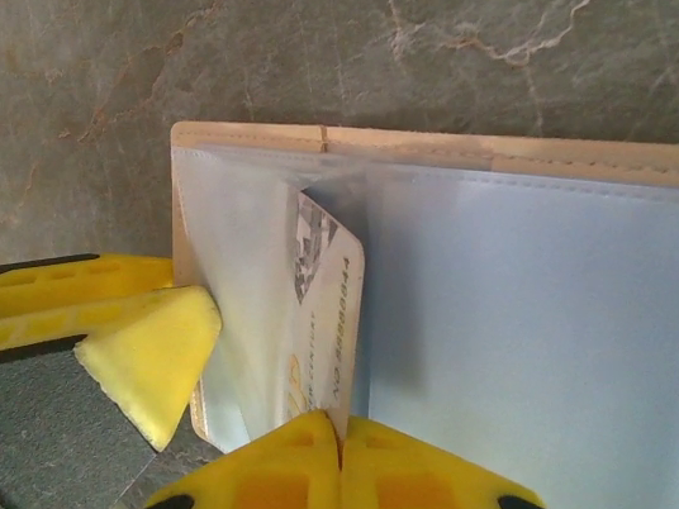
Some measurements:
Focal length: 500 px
Query: What's the depth of the spot at pixel (512,198) in this frame? Tell me briefly.
Result: Around 82 millimeters.
Query: What's the depth of the spot at pixel (589,186) in this frame? Tell me briefly.
Result: Around 73 millimeters.
Query: What's the depth of the spot at pixel (642,322) in this frame? Tell me briefly.
Result: Around 69 millimeters.
Query: What's the depth of the spot at pixel (33,469) in this frame? Tell me briefly.
Result: Around 110 millimeters.
Query: What's the depth of the spot at pixel (259,265) in this frame? Tell me briefly.
Result: Around 126 millimeters.
Query: What's the depth of the spot at pixel (147,269) in this frame? Tell me briefly.
Result: Around 154 millimeters.
Query: Checking: how far is the spot at pixel (335,15) from my camera right now? Tell me briefly.
Result: The camera is 109 millimeters from the spot at pixel (335,15).
